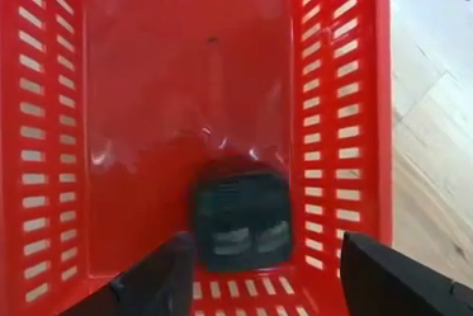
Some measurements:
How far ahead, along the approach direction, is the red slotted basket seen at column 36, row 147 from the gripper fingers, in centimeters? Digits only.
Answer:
3.6
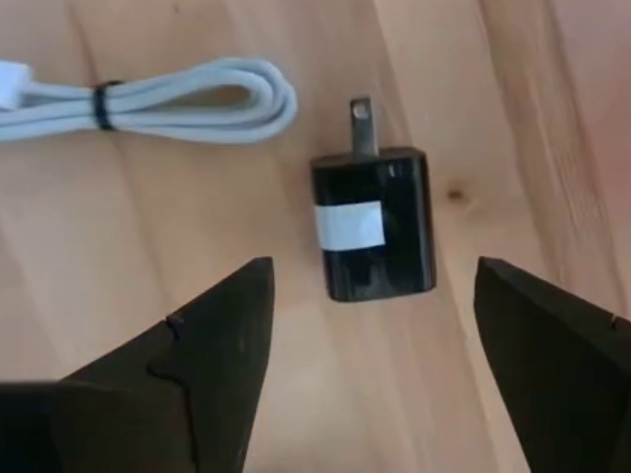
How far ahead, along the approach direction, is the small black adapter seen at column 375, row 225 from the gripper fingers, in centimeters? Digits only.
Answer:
3.6
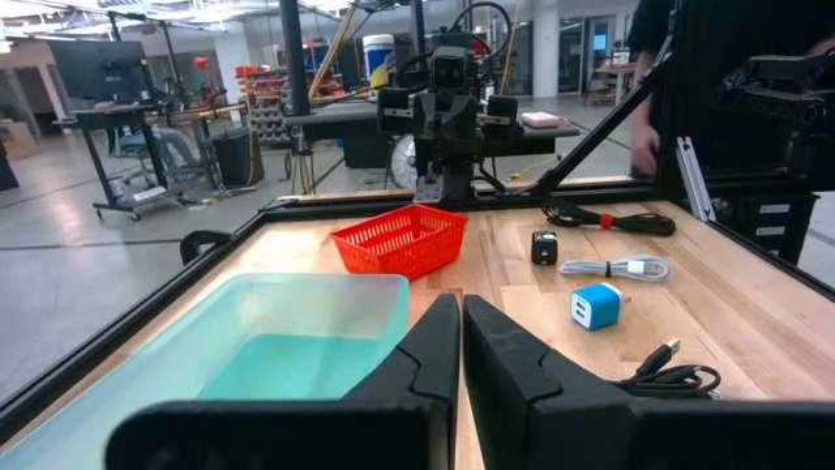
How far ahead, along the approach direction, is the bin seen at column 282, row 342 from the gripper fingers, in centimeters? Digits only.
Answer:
26.4
